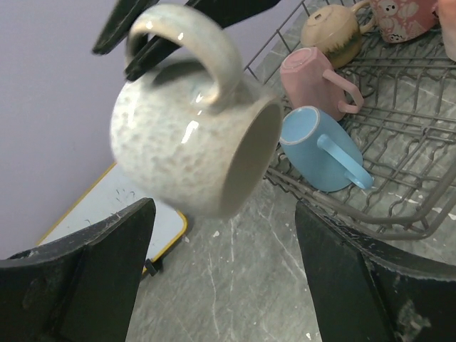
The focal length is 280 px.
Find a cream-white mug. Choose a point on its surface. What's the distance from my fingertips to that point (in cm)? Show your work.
Where the fingertips would meet: at (229, 208), depth ≈ 14.9 cm
Cream-white mug: at (192, 149), depth ≈ 13.7 cm
Ahead = object depth − fingertip depth = 13.7 − 14.9 = -1.2 cm
Right of the fingertips ≈ -1.8 cm
Down from the fingertips ≈ -3.0 cm
Distance = √(ahead² + right² + down²) = √((-1.2)² + (-1.8)² + (-3.0)²) = 3.7 cm
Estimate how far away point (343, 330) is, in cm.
9.4
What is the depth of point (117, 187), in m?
0.56
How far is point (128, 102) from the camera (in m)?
0.15
